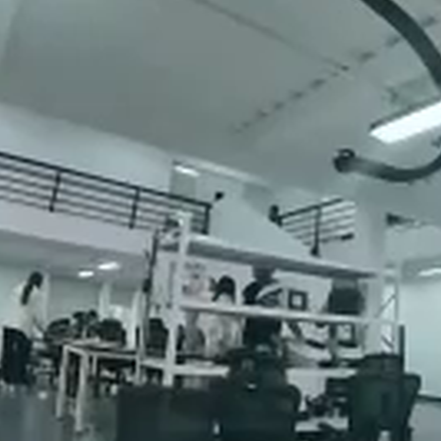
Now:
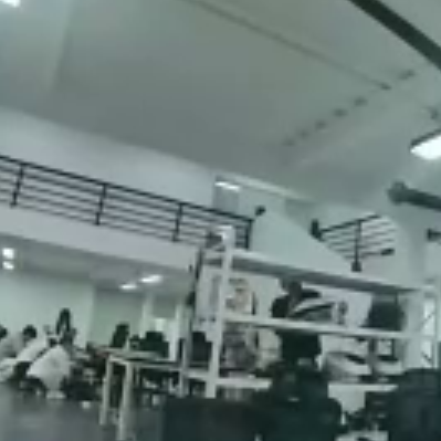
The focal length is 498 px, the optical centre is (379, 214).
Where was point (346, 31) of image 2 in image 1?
[305, 10]
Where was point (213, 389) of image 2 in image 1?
[171, 377]
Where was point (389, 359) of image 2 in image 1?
[349, 344]
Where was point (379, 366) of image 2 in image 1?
[339, 351]
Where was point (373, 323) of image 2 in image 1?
[332, 308]
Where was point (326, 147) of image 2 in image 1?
[285, 129]
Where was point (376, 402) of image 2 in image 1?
[336, 388]
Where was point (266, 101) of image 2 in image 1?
[224, 82]
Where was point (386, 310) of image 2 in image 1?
[346, 294]
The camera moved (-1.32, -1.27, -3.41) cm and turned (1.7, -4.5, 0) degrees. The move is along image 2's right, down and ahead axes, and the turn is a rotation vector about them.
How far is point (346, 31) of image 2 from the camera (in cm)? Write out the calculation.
Match in image 1: (305, 10)
Lens distortion: too large to triangulate
Depth ~ 256.0 cm
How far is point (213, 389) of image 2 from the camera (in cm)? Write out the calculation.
Match in image 1: (171, 377)
Lens distortion: too large to triangulate
Depth ~ 291.3 cm
